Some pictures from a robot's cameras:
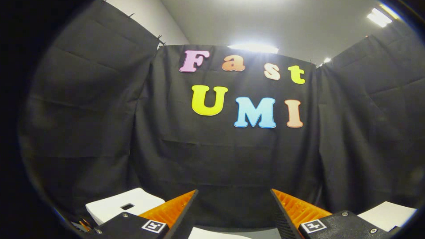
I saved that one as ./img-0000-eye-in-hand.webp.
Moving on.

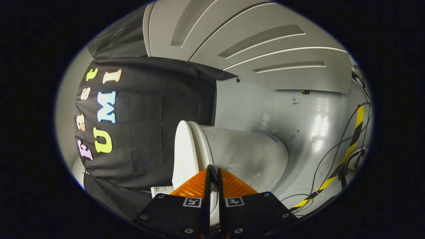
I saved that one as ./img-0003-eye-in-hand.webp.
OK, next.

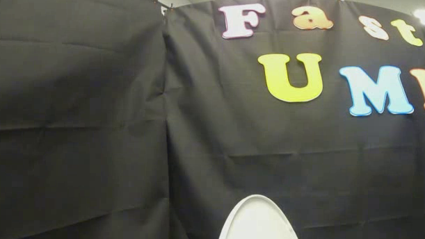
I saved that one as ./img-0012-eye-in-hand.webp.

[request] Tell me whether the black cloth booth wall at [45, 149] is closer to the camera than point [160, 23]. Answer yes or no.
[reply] Yes
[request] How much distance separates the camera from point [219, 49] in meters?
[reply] 1.257 meters
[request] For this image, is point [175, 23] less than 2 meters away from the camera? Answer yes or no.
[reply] Yes
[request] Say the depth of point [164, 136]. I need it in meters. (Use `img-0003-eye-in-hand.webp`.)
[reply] 0.988 meters
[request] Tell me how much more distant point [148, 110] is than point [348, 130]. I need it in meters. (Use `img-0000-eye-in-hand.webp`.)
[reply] 0.515 meters
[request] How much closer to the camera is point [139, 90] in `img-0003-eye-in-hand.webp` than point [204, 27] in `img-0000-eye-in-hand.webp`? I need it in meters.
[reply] 1.747 meters
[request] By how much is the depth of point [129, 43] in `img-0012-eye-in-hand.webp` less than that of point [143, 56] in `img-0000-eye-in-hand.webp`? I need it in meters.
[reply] 0.217 meters
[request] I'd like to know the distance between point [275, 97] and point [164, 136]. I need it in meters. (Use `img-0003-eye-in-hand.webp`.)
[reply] 1.009 meters
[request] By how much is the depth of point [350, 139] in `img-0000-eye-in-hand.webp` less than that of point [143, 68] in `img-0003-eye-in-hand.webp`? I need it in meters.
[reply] 0.127 meters
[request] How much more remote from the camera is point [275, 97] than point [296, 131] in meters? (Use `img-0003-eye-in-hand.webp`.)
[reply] 0.098 meters
